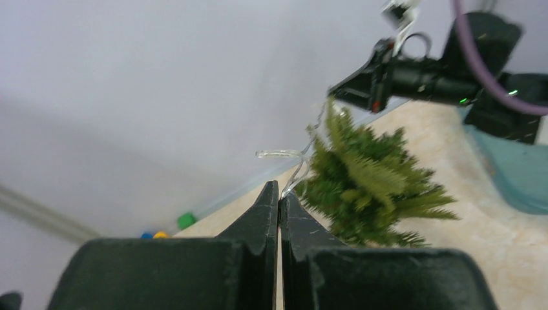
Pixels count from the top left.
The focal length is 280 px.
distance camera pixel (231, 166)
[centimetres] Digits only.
76

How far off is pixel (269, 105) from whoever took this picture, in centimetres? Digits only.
68

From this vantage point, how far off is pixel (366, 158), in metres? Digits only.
0.31

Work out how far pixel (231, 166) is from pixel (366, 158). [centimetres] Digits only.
50

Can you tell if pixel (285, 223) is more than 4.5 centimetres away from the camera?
Yes.

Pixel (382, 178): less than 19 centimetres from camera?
No.

